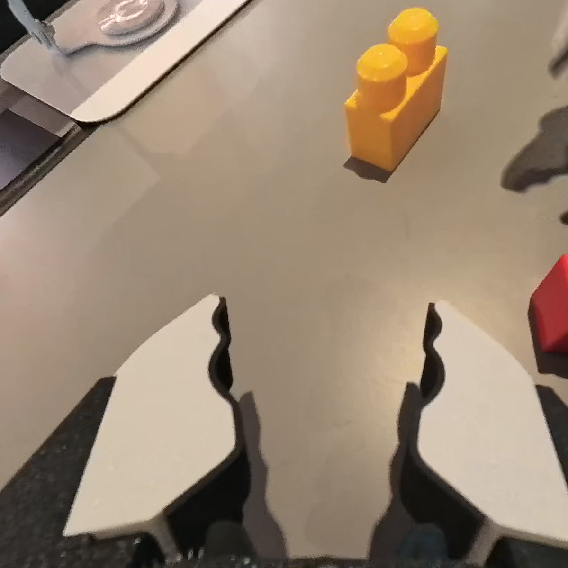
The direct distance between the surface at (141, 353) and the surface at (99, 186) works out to 237 mm.
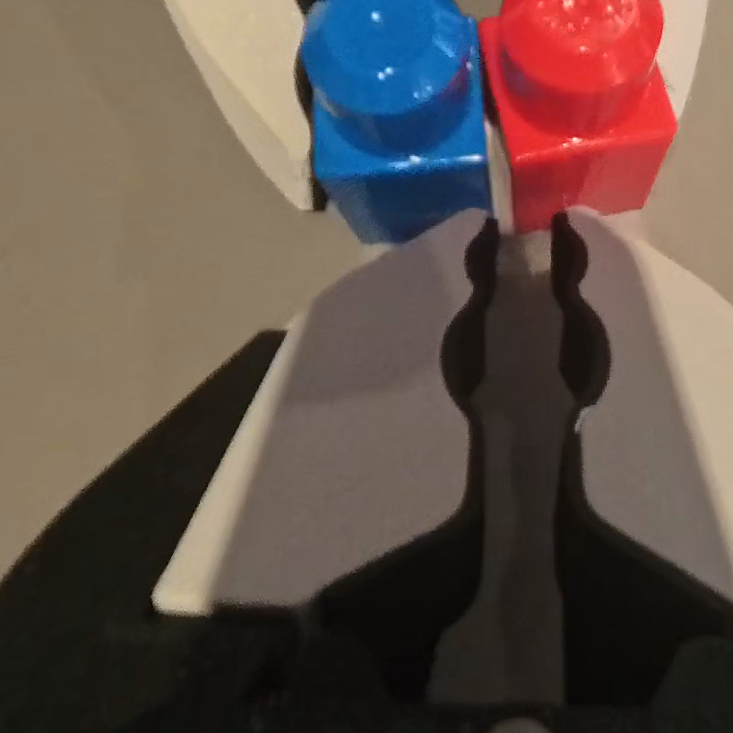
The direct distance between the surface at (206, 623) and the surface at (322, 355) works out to 35 mm.
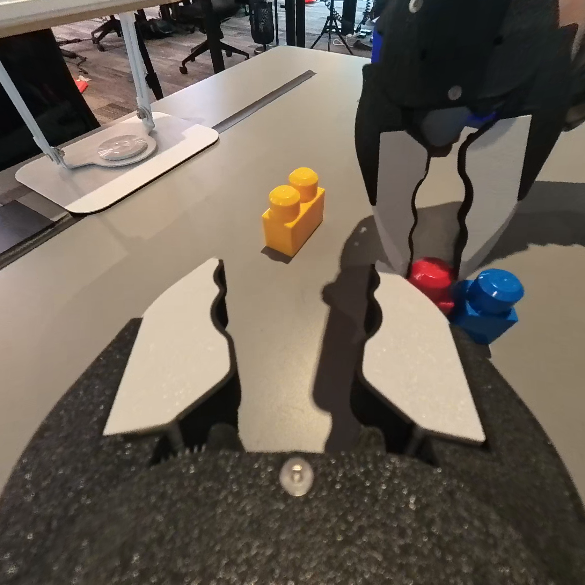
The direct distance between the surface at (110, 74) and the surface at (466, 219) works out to 3826 mm.
